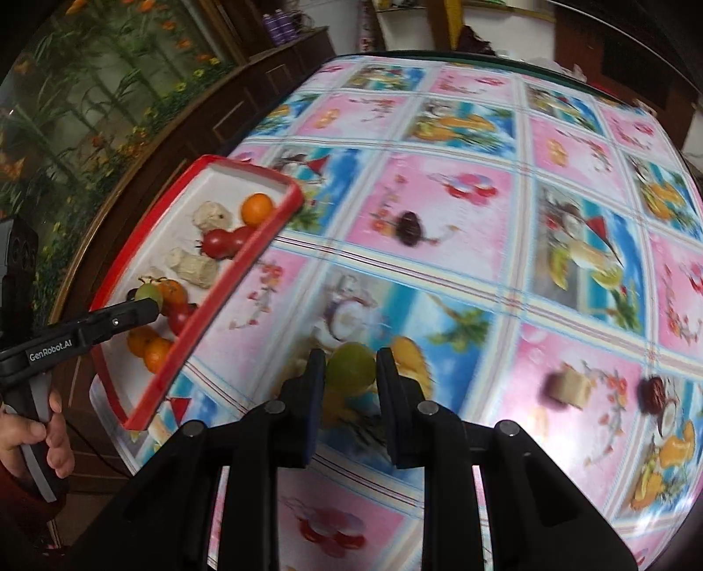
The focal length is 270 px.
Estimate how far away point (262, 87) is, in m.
1.005
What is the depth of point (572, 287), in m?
0.149
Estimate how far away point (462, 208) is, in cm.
20.2
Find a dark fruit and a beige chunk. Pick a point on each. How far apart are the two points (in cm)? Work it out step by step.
Dark fruit: pixel (408, 228), depth ~ 19.1 cm
Beige chunk: pixel (569, 386), depth ~ 10.8 cm
Offset in the image plane ~ 12.9 cm
Depth offset = 19.1 - 10.8 = 8.3 cm
Distance = sqrt(offset in the image plane**2 + depth offset**2) = sqrt(12.9**2 + 8.3**2) = 15.3 cm
